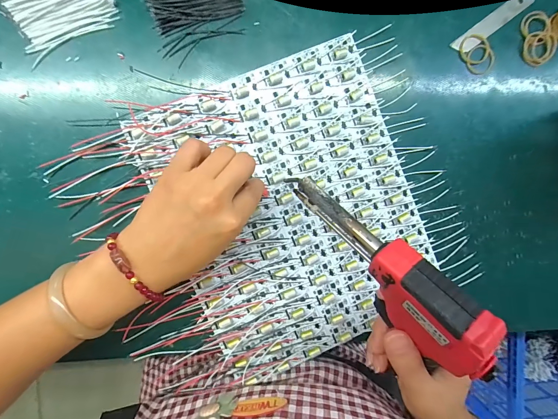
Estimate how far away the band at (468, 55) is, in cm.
31.4
